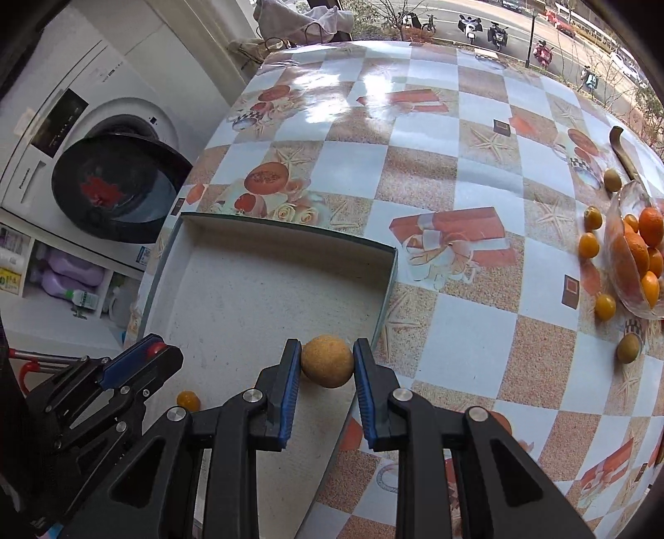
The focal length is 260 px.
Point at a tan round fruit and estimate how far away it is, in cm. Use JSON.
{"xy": [327, 362], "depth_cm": 10.8}
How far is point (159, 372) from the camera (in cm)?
12.6
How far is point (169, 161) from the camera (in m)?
0.43
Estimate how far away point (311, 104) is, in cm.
25.9
